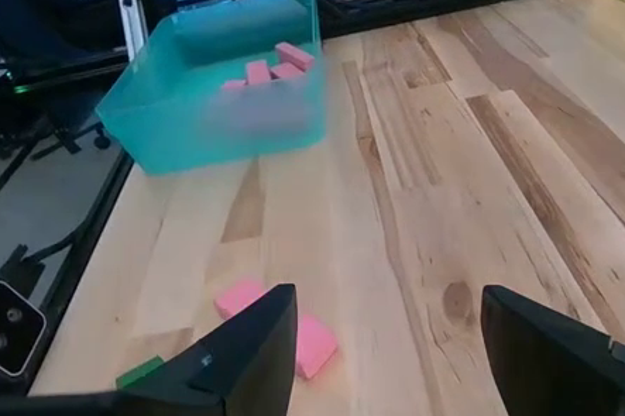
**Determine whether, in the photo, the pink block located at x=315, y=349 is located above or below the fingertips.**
below

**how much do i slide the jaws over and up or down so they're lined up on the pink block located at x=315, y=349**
left: 3.3cm and down: 8.7cm

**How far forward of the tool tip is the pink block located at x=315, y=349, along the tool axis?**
10.3cm

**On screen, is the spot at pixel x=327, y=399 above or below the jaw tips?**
below

